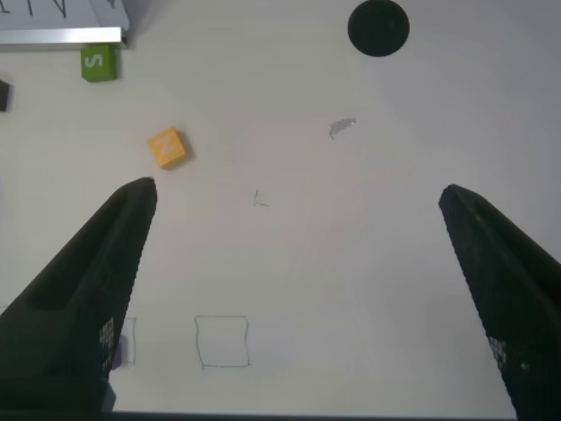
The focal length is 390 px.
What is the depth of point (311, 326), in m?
0.361
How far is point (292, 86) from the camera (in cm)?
37.6
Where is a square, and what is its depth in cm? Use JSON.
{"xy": [220, 329], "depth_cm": 36.6}
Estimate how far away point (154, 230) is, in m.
0.376
